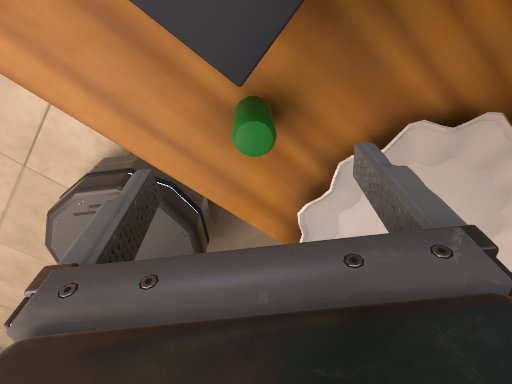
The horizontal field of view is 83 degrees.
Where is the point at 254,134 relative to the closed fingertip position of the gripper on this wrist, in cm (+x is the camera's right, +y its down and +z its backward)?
(0.0, -2.8, -3.3)

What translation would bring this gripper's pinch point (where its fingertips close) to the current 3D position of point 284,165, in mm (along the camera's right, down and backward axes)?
(28, -14, -109)

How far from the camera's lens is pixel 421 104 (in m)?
0.245

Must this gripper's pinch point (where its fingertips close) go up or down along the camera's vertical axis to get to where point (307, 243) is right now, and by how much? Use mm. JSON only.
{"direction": "down", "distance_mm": 25}

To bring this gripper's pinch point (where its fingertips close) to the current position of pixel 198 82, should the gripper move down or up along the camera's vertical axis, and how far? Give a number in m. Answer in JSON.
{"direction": "up", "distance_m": 0.076}

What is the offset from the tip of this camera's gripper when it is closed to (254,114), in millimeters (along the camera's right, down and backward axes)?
(0, -41, -33)

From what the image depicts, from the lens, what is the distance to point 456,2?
207 millimetres

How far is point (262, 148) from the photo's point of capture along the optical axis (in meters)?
0.202

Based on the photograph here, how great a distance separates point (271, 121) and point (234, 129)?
0.086 ft

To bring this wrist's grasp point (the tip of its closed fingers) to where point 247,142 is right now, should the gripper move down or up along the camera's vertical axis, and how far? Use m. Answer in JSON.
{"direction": "up", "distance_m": 0.023}

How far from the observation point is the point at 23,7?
0.202m

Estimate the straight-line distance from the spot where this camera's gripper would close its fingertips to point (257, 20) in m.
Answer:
0.077

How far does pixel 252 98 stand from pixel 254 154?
5.5cm

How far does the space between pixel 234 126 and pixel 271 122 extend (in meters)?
0.025

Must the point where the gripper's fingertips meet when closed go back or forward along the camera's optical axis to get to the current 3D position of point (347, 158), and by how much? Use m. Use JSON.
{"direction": "forward", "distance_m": 0.083}

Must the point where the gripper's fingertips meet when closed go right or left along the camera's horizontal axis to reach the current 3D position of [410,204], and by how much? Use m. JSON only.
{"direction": "right", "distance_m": 0.058}

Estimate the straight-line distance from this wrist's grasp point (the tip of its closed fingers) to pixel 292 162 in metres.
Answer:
0.114

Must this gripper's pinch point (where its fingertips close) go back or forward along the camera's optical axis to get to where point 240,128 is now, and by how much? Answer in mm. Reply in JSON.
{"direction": "forward", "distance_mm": 32}

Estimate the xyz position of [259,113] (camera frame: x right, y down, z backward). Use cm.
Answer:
(0.2, -5.4, -19.9)

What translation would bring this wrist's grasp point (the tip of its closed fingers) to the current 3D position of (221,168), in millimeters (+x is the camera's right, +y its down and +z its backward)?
(-31, -11, -109)
